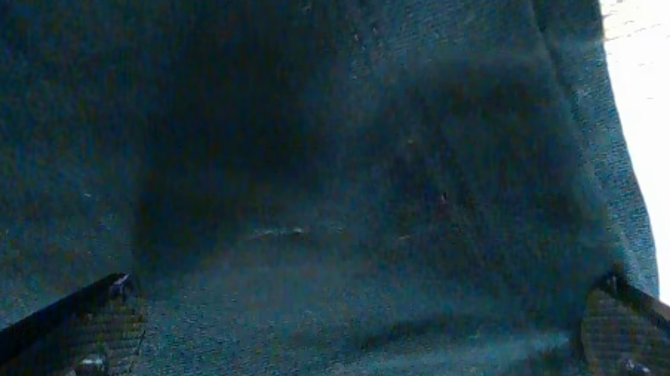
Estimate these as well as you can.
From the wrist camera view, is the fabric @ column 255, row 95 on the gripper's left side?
yes

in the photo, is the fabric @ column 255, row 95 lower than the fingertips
no

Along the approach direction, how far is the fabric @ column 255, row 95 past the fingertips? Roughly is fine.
approximately 1 cm

